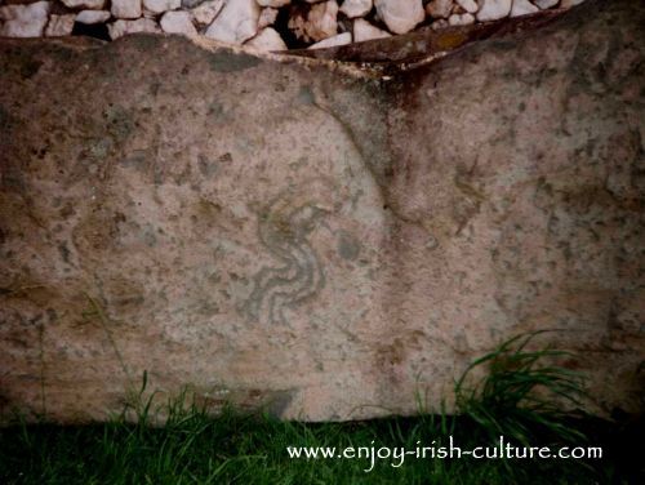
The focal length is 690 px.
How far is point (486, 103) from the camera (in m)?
1.735
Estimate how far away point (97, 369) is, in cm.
188.3
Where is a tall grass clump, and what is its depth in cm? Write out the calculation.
Position in the image: (523, 394)
Opposite edges: (457, 381), (582, 404)
Size in pixels = √((582 − 457)² + (404 − 381)²) = 127 px
Real size ≈ 34.0 cm
Distance from the camera = focal length × real size ÷ size in pixels = 690 × 34.0 ÷ 127 = 184.7 cm
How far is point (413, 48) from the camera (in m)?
2.075
